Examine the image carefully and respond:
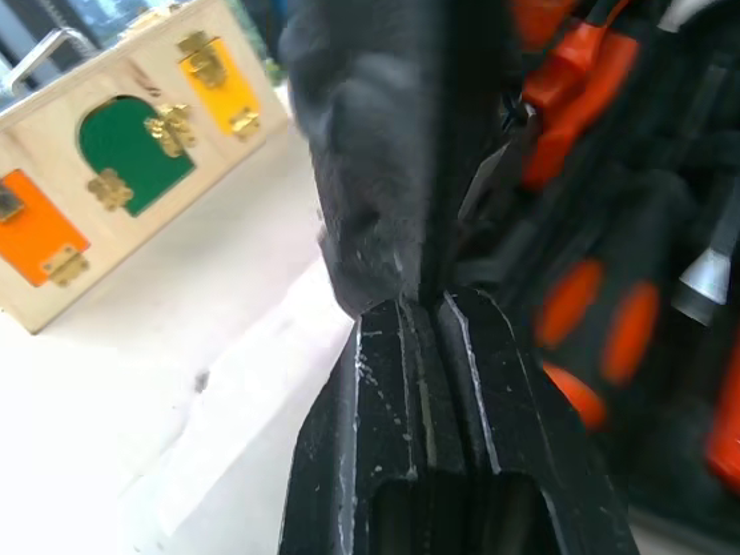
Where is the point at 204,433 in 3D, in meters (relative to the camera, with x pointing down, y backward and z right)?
(0.059, -0.196, -0.062)

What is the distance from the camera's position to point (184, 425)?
0.671 feet

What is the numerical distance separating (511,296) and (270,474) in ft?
0.310

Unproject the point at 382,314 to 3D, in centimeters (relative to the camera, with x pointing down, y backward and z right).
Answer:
(0.5, -7.7, 0.2)

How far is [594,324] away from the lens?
137 millimetres

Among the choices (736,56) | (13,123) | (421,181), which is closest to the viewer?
(421,181)

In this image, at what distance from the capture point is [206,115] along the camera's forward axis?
15.59 inches

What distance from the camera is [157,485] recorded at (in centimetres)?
18.8

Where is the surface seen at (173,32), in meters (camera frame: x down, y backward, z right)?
(-0.175, -0.375, -0.140)

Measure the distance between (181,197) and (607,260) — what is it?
12.80 inches

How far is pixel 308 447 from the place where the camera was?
0.061 meters

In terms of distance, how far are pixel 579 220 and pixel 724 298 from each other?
4.4 centimetres

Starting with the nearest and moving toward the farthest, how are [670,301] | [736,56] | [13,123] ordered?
[670,301] → [736,56] → [13,123]

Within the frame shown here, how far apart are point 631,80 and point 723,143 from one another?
3.7cm

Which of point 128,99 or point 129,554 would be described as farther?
point 128,99

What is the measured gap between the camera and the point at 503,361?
0.066 meters

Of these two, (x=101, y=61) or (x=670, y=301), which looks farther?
(x=101, y=61)

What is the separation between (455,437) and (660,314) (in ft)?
0.342

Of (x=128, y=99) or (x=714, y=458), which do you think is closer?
(x=714, y=458)

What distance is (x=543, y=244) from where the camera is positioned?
0.153 meters

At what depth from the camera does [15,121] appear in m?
0.315

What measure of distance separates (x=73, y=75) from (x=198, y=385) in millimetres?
240

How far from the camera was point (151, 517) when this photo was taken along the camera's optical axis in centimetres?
17.8
